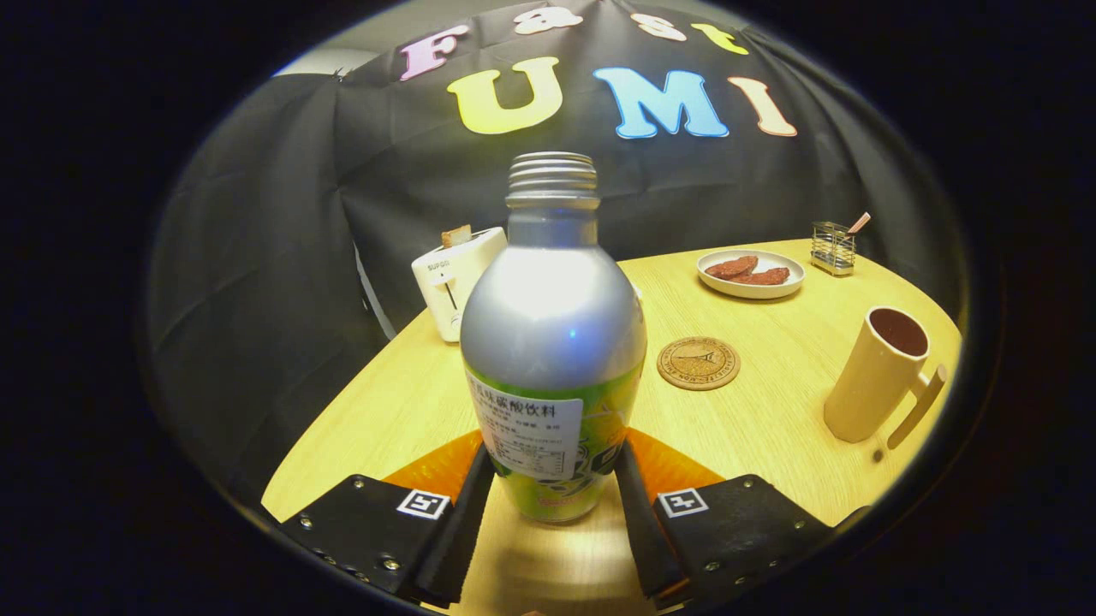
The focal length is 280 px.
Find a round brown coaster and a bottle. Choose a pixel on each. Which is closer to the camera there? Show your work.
Round brown coaster: at (698, 360), depth ≈ 25.8 cm
Bottle: at (553, 330), depth ≈ 7.3 cm
Compare the depths: 7.3 < 25.8
Closer: bottle
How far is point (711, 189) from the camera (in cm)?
58.5
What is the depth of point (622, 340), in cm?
7.9
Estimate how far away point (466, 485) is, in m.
0.086
